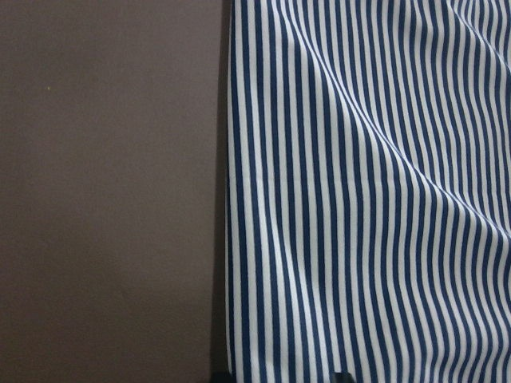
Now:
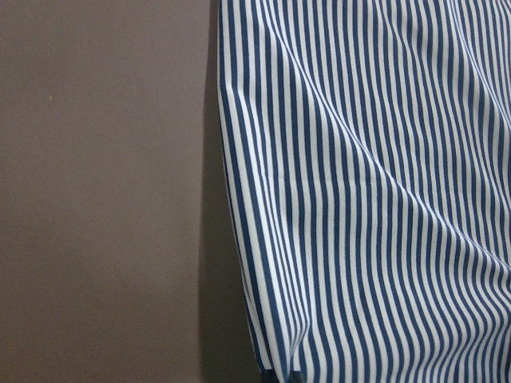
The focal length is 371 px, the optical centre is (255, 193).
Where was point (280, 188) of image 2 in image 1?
[295, 191]
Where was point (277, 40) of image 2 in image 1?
[294, 28]
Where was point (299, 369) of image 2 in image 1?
out of view
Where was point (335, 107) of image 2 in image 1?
[358, 100]
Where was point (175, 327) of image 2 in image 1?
[182, 342]
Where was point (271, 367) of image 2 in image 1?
out of view
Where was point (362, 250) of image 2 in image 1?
[387, 259]
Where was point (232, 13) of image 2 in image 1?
[248, 0]
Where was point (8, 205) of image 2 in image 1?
[2, 206]
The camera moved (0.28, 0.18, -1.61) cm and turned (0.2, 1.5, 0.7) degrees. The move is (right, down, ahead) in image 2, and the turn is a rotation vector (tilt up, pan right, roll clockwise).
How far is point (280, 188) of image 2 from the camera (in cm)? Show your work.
Same point in image 1: (295, 191)
Lens distortion: small
With the camera's turn undone = (295, 191) rotated by (-0.2, -1.5, -0.7) degrees = (285, 192)
Disparity in x = 285 − 280 = 5 px, too small to triangulate
Depth by eye ≈ 19.1 cm
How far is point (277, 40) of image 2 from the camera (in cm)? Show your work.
Same point in image 1: (294, 28)
Lens distortion: small
With the camera's turn undone = (294, 28) rotated by (-0.2, -1.5, -0.7) degrees = (282, 30)
Disparity in y = 30 − 40 = -10 px
Pixels from centre = 30 − 193 = -163 px
Depth = (focal length × move down − pixels from centre × move ahead) ÷ disparity = (371 × 0.18 − (-163) × (-1.61)) ÷ (-10) = (66.78 − 262.43) ÷ (-10) = -195.65 ÷ (-10) = 19.6 cm
